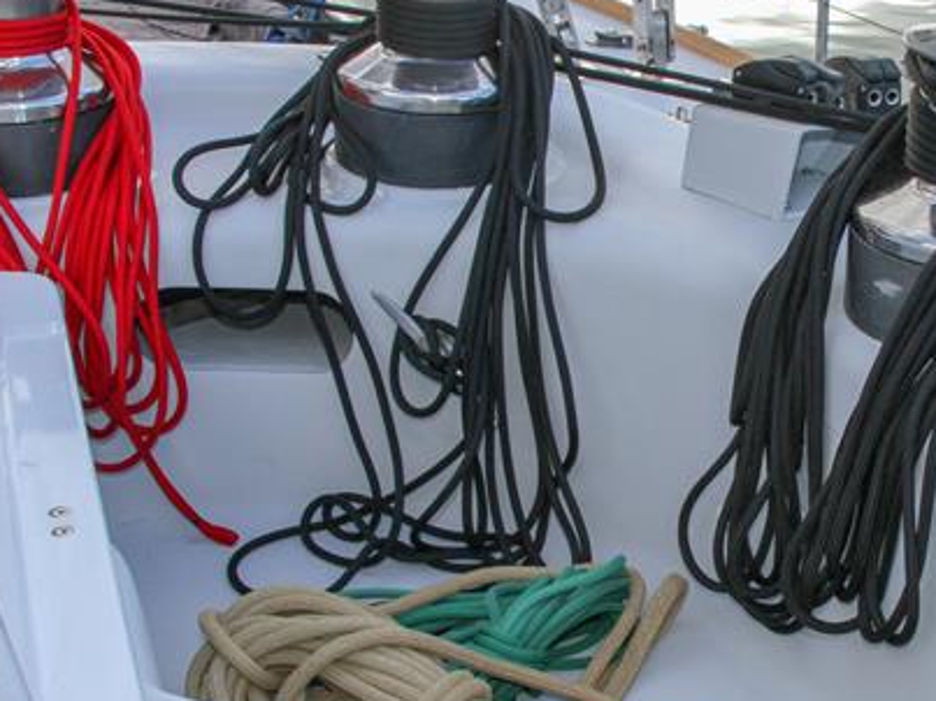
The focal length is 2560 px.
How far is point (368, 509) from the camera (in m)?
1.994
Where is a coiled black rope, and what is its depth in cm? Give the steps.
Location: (449, 353)
Endpoints: (370, 29), (454, 567)
Apparent size = sqrt((454 - 370)^2 + (567 - 29)^2) = 545 px
Actual size: about 41.7 cm
Distance from the camera = focal length * actual size / apparent size = 2560 * 41.7 / 545 = 195.9 cm
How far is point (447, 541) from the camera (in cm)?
200.2
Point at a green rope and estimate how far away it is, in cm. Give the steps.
Location: (526, 618)
Endpoints: (344, 595), (623, 606)
Apparent size = sqrt((623 - 344)^2 + (606 - 595)^2) = 279 px
Actual size: about 20.2 cm
Distance from the camera = focal length * actual size / apparent size = 2560 * 20.2 / 279 = 185.3 cm
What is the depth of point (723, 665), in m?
1.885
